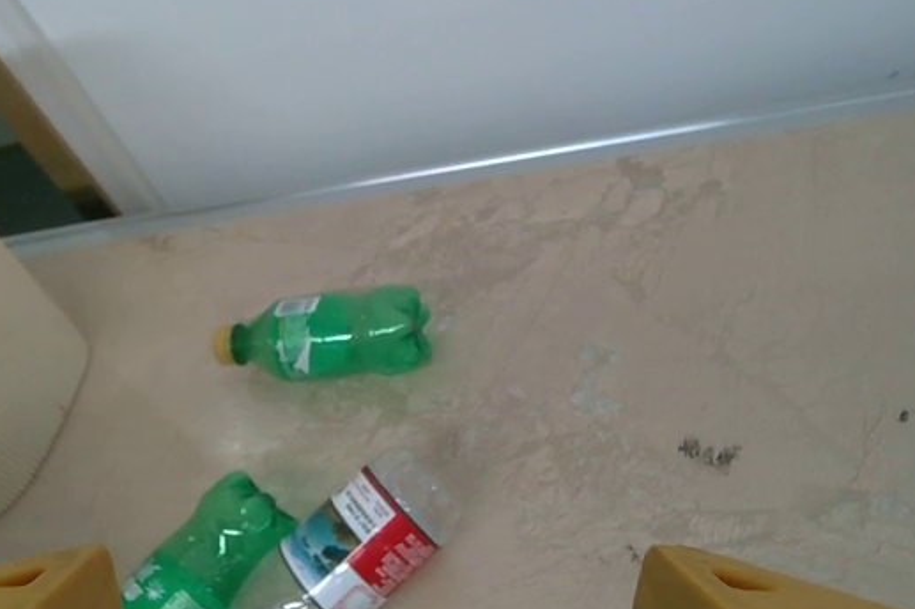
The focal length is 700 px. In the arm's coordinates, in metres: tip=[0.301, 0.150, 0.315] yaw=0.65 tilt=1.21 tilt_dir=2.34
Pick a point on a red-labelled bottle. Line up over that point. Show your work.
Red-labelled bottle: at (360, 553)
Where the gripper would land: below the image
Gap right in the image ≈ -0.090 m
Gap up in the image ≈ 0.113 m
Image right, in the arm's axes = (cos(yaw), sin(yaw)) = (cos(0.65), sin(0.65)) = (0.796, 0.605)
Image up, in the arm's axes = (-sin(yaw), cos(yaw)) = (-0.605, 0.796)
Move = gap right · image right + gap up · image up = -0.090 · (0.796, 0.605) + 0.113 · (-0.605, 0.796) = (-0.140, 0.035) m
Target = tip + move = (0.301, 0.150) + (-0.140, 0.035) = (0.161, 0.185) m
Length of the move = √((-0.140)² + 0.035²) = 0.144 m
Lined up before moving (within 0.02 m)? 0.144 ≥ 0.02, so no
